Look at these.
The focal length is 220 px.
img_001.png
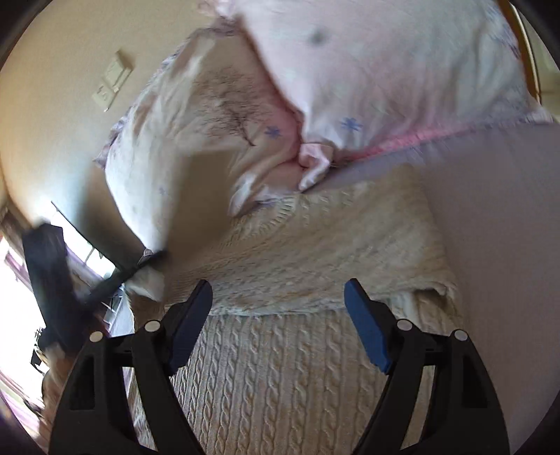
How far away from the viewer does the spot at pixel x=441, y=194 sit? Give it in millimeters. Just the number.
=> 180
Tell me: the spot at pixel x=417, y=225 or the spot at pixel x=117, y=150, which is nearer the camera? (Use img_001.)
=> spot at pixel x=417, y=225
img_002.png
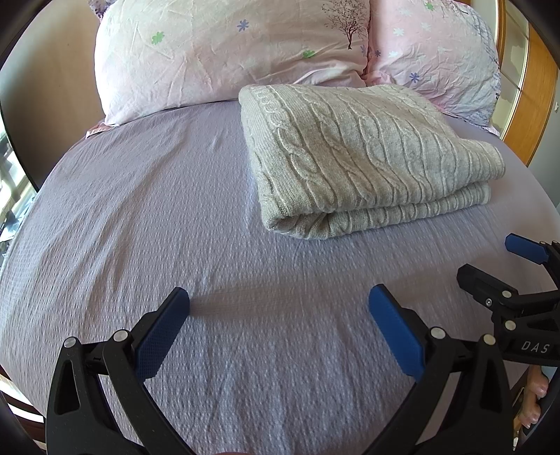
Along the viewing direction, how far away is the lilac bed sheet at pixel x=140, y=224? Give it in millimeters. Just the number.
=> 160
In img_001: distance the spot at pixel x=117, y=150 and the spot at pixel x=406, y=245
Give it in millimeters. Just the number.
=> 566
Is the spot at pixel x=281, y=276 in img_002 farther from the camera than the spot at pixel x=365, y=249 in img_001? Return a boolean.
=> false
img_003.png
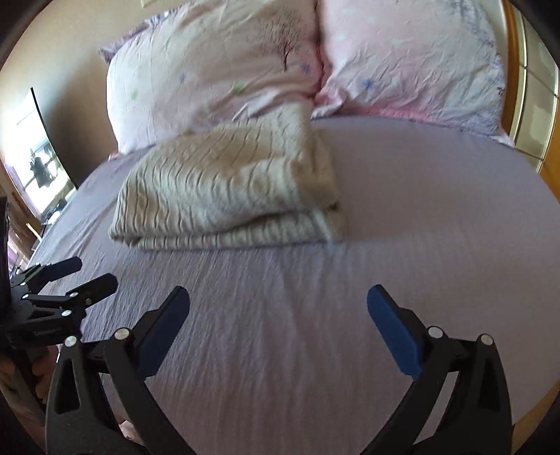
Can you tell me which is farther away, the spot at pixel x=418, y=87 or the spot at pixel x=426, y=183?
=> spot at pixel x=418, y=87
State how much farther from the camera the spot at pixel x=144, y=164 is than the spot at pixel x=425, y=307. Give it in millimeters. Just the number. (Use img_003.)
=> 83
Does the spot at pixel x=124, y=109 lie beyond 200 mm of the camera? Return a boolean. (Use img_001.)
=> true
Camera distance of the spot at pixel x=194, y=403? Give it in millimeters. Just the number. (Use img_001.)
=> 165
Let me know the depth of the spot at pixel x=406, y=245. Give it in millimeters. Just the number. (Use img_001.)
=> 171
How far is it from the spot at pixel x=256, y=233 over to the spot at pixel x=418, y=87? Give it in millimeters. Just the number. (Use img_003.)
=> 377
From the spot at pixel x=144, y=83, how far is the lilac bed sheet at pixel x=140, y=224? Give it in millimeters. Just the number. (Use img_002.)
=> 291
